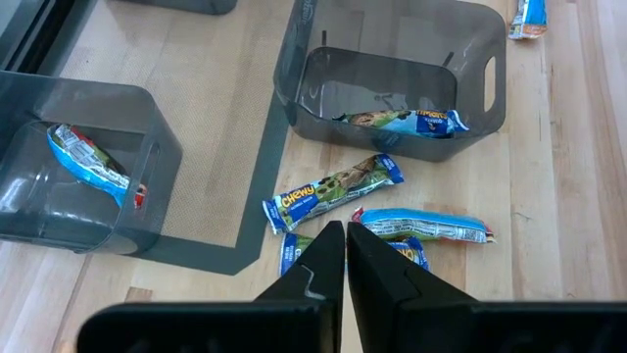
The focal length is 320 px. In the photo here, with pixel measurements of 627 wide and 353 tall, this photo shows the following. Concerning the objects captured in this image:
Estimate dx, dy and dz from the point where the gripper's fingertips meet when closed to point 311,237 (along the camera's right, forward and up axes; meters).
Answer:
(-0.015, 0.194, -0.037)

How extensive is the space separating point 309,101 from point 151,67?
0.188 m

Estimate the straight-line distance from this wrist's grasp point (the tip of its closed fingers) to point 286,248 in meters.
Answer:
0.192

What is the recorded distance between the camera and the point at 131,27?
1.246ft

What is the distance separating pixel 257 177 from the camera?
322mm

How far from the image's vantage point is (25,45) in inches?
13.84

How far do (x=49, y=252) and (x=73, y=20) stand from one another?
0.280 metres

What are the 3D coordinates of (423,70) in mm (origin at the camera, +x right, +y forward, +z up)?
(124, 364, 126)

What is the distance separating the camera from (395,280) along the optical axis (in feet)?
0.214

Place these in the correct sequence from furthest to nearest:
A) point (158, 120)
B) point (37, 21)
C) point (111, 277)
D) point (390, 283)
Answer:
point (37, 21) > point (111, 277) > point (158, 120) > point (390, 283)

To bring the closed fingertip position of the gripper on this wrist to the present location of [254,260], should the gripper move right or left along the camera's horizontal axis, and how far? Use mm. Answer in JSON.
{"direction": "left", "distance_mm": 68}

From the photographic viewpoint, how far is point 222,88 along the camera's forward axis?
1.163ft

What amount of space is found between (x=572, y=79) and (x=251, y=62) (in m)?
0.373

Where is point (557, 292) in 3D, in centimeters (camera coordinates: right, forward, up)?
(22.4, 29.1, -10.5)

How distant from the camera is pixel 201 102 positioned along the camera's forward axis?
1.144 ft

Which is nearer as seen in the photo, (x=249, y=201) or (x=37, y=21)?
(x=249, y=201)

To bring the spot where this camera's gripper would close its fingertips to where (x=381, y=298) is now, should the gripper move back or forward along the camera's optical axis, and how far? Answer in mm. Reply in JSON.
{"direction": "back", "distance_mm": 43}

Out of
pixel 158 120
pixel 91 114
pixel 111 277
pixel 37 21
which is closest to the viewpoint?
pixel 158 120

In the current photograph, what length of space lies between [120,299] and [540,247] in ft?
1.301

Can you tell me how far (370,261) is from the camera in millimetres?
75

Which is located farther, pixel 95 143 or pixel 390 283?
pixel 95 143

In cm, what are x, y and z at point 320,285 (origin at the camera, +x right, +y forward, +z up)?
(0.1, 6.3, -2.1)

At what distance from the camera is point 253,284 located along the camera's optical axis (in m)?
0.289

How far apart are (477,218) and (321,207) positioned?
0.155 metres

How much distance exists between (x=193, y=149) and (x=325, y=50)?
18.7 cm

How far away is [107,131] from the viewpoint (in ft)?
1.077

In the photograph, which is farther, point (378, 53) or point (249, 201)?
point (378, 53)
